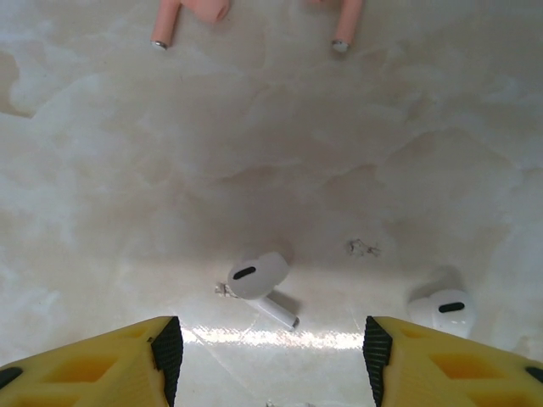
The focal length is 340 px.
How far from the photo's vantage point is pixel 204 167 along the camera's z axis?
128mm

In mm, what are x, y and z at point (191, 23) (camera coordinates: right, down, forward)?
(-29, -67, 121)

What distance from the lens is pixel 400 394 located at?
6.9 cm

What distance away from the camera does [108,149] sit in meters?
0.130

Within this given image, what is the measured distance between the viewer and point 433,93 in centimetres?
11.7

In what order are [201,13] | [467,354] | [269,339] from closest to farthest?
[467,354], [201,13], [269,339]

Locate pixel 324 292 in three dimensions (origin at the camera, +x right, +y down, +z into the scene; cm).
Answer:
(2.1, 3.4, 13.0)

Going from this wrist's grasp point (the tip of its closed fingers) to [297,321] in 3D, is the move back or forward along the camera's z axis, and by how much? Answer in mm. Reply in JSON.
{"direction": "forward", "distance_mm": 37}

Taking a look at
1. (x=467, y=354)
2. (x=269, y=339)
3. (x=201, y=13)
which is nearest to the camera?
(x=467, y=354)

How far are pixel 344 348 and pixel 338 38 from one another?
0.115 meters

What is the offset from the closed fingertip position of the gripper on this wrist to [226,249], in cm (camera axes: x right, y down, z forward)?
(-1.9, -1.9, 3.8)

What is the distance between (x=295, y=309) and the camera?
0.435 feet

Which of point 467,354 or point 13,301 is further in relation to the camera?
point 13,301

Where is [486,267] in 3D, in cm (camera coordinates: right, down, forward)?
(8.0, 2.3, 12.4)

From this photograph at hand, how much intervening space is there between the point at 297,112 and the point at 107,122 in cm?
7.3

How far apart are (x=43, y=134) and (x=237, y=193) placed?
0.267 feet

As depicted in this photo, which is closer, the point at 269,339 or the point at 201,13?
the point at 201,13

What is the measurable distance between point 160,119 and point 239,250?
59 millimetres

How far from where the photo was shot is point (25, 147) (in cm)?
13.3

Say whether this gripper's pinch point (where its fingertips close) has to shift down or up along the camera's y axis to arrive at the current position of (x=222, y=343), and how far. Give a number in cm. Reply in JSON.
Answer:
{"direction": "down", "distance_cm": 2.1}

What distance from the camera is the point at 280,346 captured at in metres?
0.135

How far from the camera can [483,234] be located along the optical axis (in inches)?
4.81

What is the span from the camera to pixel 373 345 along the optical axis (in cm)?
8.6

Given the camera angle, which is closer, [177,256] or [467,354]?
[467,354]

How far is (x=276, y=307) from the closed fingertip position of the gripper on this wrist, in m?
0.036

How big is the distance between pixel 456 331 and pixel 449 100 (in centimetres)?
8.1

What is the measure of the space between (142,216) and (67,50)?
6.9 cm
